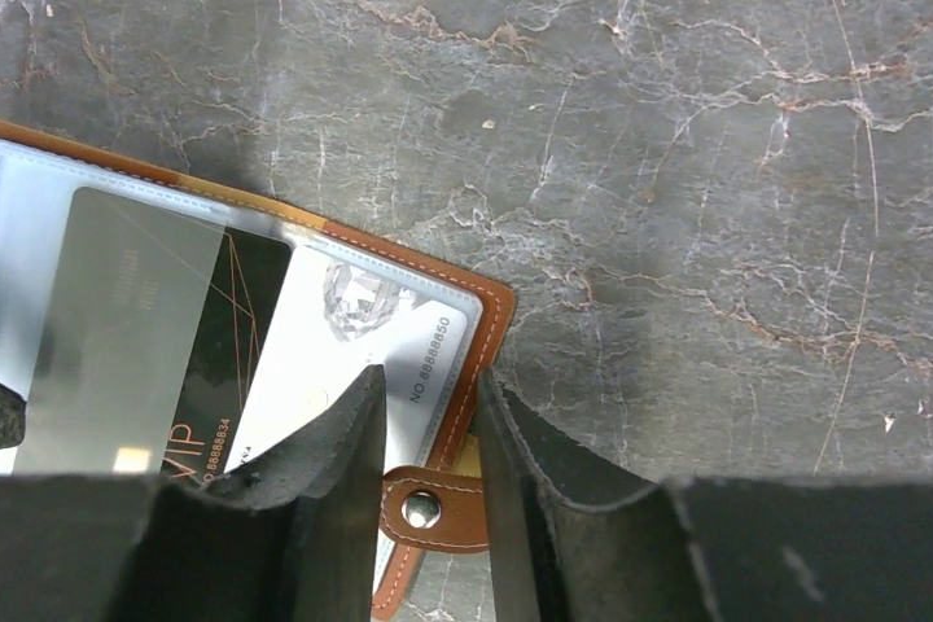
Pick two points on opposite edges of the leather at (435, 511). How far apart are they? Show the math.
Physical span ≈ 2.0 cm
Edges: (430, 549), (441, 471)
Apparent span = √((441 − 430)² + (549 − 471)²) = 79 px
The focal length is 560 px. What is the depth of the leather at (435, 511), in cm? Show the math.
Distance = focal length × physical span ÷ apparent span = 560 × 2.0 ÷ 79 = 14.2 cm
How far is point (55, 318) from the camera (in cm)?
13.9
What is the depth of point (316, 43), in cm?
15.6
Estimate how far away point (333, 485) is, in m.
0.07
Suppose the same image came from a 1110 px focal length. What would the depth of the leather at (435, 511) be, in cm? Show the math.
Distance = focal length × physical span ÷ apparent span = 1110 × 2.0 ÷ 79 = 28.1 cm
